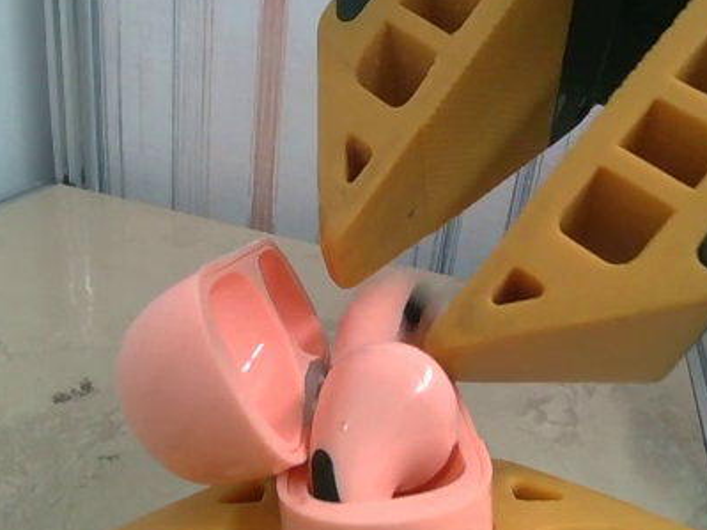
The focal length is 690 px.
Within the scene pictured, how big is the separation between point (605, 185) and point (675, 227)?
1.0 cm

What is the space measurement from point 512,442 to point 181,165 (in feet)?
1.78

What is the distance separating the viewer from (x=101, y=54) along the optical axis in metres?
0.82

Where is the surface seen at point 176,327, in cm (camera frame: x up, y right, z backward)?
(-0.6, -1.7, -6.6)

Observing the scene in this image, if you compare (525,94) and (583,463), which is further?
(583,463)

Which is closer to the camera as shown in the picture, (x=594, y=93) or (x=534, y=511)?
(x=534, y=511)

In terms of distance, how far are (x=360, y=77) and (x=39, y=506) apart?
37.8 cm

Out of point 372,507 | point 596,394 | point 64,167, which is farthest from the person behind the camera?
point 64,167

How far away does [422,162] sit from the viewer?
0.10m

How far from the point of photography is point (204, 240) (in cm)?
72.8

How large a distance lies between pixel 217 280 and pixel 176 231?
690mm

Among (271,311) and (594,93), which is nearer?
(271,311)

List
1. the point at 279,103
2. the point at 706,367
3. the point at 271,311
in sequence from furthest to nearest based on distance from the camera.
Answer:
the point at 279,103 > the point at 706,367 > the point at 271,311

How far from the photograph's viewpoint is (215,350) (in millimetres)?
63

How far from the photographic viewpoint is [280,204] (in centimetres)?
82.3

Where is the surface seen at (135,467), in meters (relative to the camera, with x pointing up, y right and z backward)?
(-0.122, -0.132, -0.429)

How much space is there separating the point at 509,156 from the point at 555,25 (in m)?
0.03

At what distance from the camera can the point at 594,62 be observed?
13.5 centimetres

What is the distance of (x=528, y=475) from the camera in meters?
0.08

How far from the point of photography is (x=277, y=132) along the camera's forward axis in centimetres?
79.0

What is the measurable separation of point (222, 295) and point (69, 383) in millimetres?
463

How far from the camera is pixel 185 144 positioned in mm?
834

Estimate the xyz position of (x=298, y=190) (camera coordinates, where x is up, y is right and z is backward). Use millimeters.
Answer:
(87, -64, -811)
